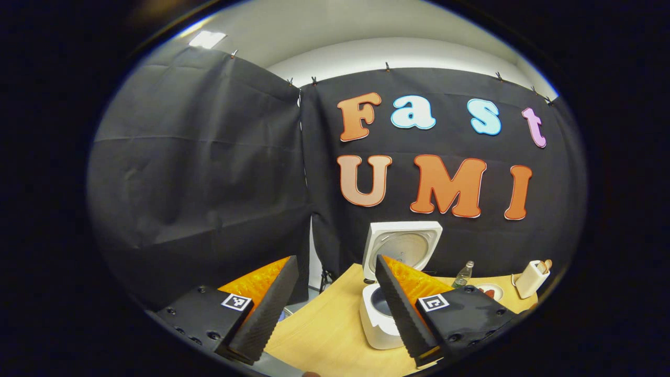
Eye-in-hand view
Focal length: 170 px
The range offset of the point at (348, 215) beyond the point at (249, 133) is 28.2cm.
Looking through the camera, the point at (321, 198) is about 108.9cm away.
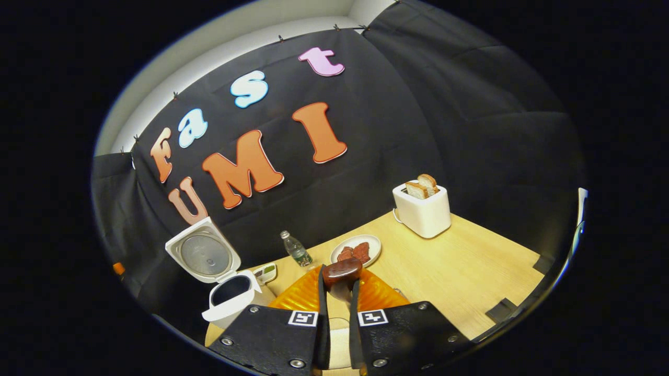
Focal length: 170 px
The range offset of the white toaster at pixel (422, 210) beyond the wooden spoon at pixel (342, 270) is 32.3cm.
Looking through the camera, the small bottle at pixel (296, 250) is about 54.1cm away.
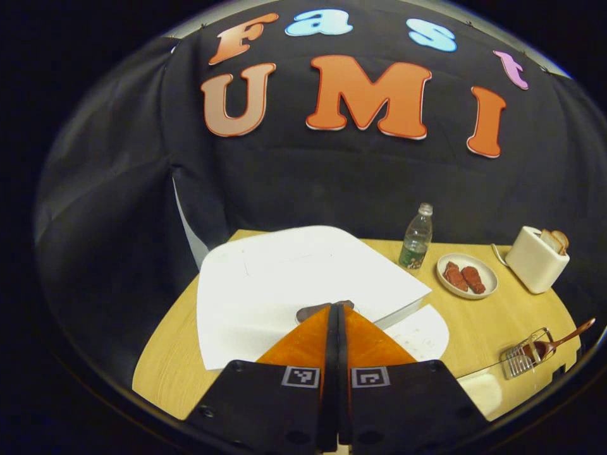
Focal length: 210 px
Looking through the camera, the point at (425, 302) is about 36.3cm away.
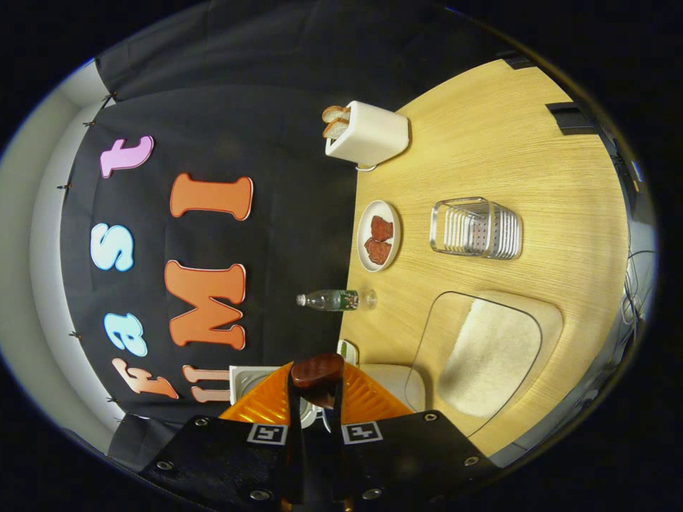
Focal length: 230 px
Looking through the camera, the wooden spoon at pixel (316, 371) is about 10.9cm away.
